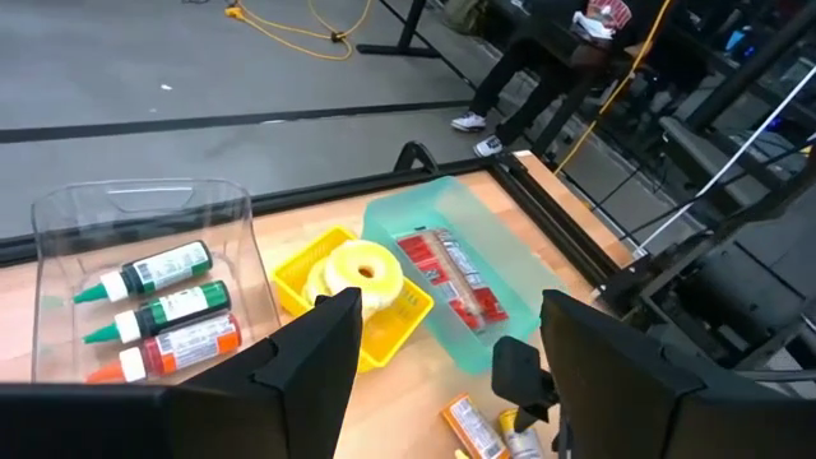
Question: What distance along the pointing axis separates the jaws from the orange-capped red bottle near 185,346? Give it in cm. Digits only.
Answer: 21.9

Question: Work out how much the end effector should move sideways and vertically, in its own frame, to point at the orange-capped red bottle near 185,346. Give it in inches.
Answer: left by 8.5 / down by 6.6

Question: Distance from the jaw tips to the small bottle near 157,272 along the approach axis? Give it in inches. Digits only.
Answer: 10.9

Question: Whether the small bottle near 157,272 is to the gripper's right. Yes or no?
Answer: No

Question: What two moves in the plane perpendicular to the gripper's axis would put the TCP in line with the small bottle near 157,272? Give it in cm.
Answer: left by 26.7 / down by 12.2

